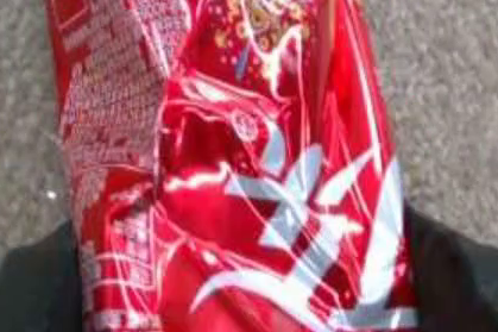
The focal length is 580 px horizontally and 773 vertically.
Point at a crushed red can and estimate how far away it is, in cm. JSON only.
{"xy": [232, 175], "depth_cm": 10.6}
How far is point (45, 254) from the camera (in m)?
0.11
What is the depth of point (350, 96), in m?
0.12
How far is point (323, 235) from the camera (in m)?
0.11
